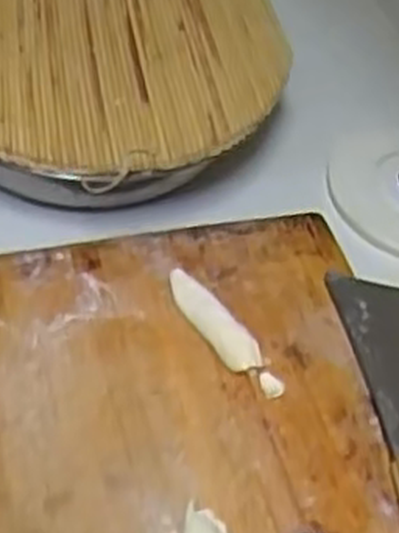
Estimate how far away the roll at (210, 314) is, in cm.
65.8
